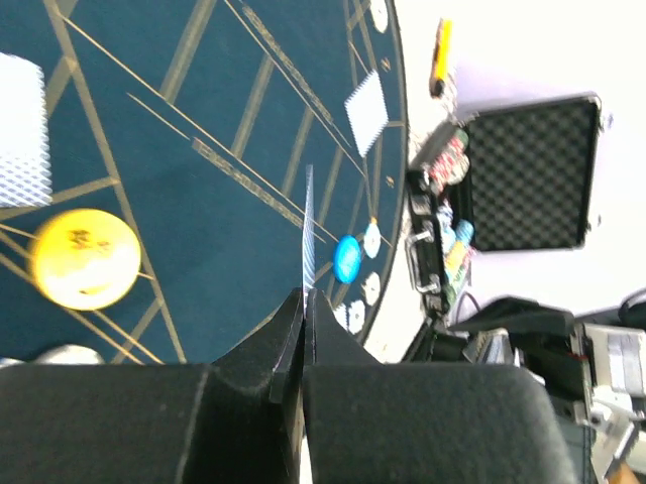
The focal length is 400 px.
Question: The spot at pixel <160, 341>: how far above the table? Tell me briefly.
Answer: Its height is 0 millimeters.

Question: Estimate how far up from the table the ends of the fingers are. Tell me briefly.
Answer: I'd estimate 126 millimeters.

